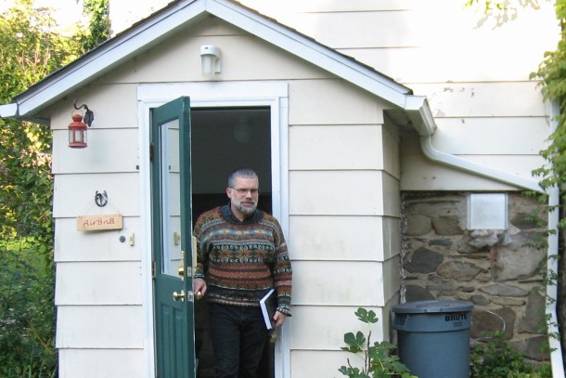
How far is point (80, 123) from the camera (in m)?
5.684
